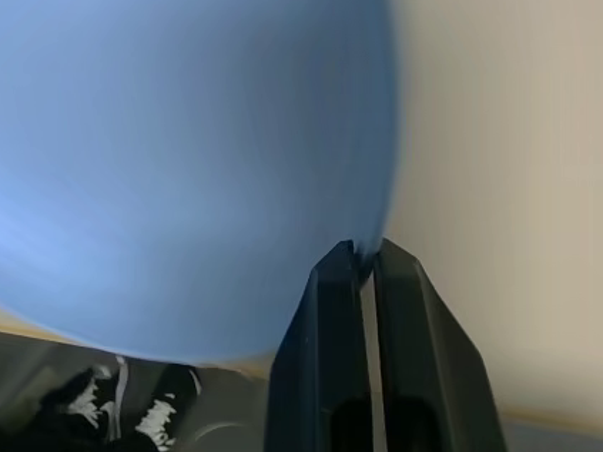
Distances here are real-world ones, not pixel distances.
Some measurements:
The estimated distance from the spot at pixel [472, 245] to the spot at pixel [154, 194] is 9.2 cm.
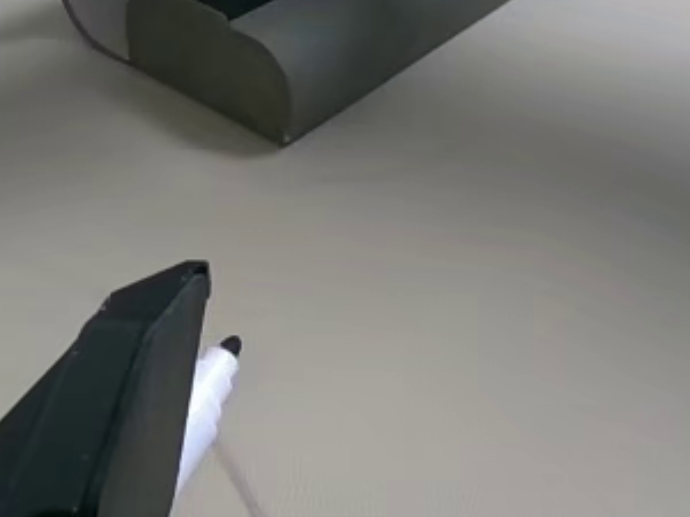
The estimated distance from the spot at pixel [599, 104] to the spot at pixel [631, 175] is 3.2 cm.
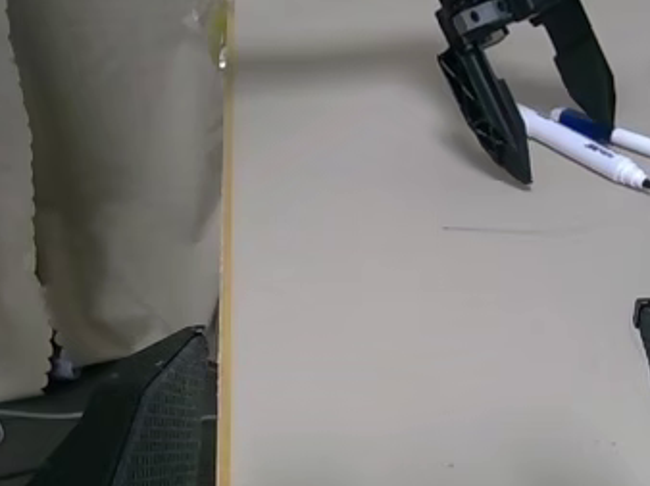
The estimated distance from the spot at pixel [450, 285] to the spot at pixel [39, 173] is 106.2 cm.
